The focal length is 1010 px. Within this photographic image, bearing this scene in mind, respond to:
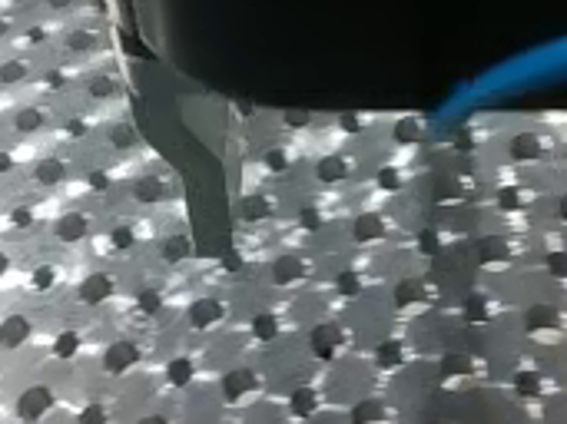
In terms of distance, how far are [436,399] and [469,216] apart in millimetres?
43

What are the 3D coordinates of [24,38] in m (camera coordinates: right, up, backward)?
(-0.072, 0.049, -0.287)

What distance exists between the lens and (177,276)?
8.96 inches

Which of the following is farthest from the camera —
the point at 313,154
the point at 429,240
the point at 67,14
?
the point at 67,14

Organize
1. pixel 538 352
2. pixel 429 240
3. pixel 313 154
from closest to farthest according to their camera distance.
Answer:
1. pixel 538 352
2. pixel 429 240
3. pixel 313 154

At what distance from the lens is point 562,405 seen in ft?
0.625

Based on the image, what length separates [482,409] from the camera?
0.635 ft

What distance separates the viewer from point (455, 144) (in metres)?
0.230

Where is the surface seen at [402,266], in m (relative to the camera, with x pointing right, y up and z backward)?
(0.026, -0.012, -0.215)

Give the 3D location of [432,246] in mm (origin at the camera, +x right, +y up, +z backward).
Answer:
(32, -8, -216)

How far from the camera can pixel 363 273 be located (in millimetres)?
217

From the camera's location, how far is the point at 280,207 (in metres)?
0.232

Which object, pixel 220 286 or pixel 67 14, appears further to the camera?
pixel 67 14

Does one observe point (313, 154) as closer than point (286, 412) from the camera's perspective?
No

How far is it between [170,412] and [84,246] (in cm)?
5.0

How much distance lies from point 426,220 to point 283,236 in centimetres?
3.2

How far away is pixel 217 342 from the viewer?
0.216 metres

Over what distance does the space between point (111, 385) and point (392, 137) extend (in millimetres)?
85

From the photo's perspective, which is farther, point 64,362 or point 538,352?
point 64,362

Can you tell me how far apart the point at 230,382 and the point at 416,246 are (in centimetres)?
4.9

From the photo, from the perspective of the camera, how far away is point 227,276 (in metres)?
0.224

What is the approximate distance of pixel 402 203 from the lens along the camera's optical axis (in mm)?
224

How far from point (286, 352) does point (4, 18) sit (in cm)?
14.2
